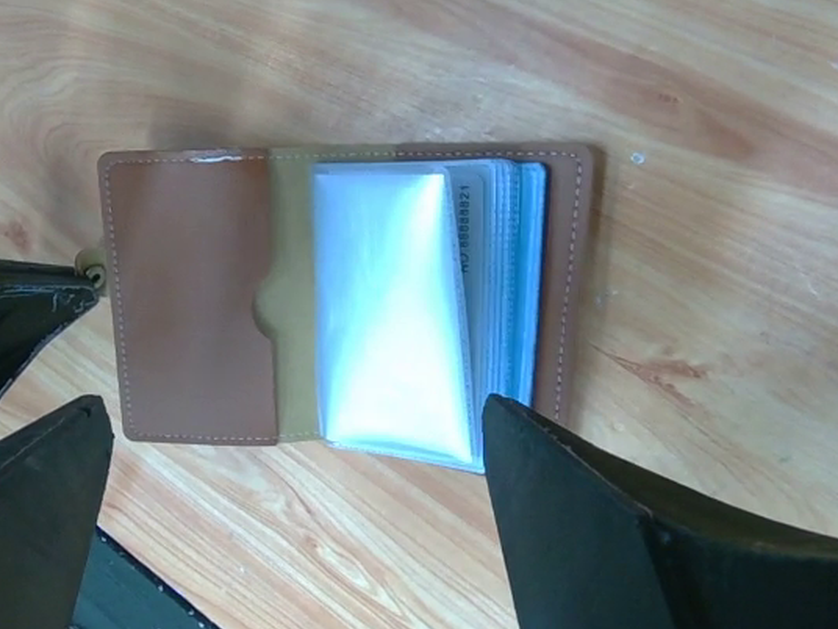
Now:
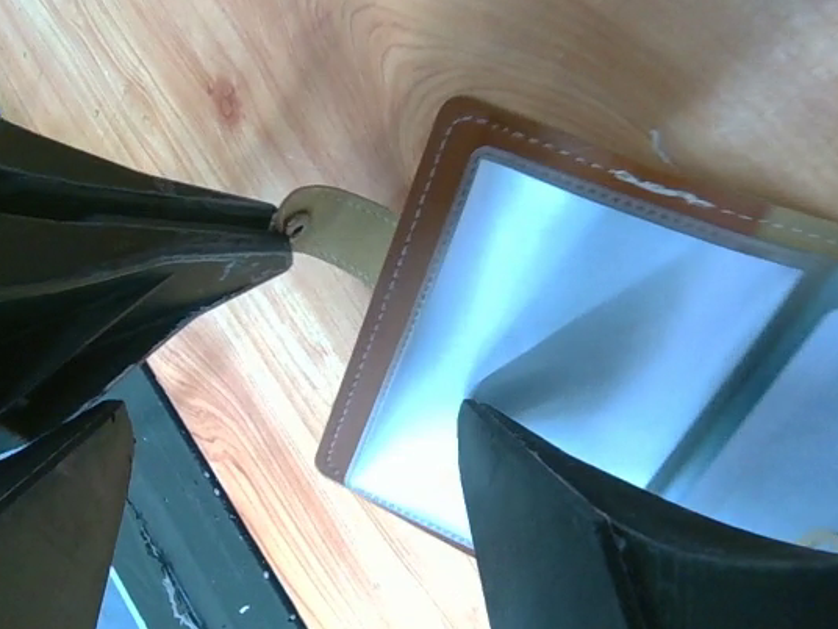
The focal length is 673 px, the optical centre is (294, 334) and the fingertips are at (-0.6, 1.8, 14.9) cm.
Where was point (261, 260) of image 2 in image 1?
[75, 292]
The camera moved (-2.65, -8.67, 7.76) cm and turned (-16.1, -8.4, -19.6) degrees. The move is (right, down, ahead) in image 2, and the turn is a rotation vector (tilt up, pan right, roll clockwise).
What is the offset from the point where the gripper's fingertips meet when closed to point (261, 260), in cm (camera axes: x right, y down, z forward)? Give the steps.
Match in image 1: (75, 292)
Lens distortion: small
Corrected for the turn = (75, 292) rotated by (16.1, 8.4, 19.6) degrees = (227, 43)
Shift in y = 43 - 260 = -217 px
Pixels from centre = 43 - 334 = -291 px
Depth = (focal length * move down - pixels from centre * move ahead) / shift = (673 * (-8.67) - (-291) * 7.76) / (-217) = (-5834.91 - (-2258.16)) / (-217) = -3576.75 / (-217) = 16.5 cm
Right of the camera = (x - centre x) * depth / focal length = (261 - 294) * 16.5 / 673 = -0.8 cm
Down from the camera = (y - centre y) * depth / focal length = (260 - 334) * 16.5 / 673 = -1.8 cm
Offset = (right, down, depth) - fingertips = (-0.8, -1.8, 16.5) - (-0.6, 1.8, 14.9) = (-0.2, -3.6, 1.6) cm
Is that point where the fingertips would close? no
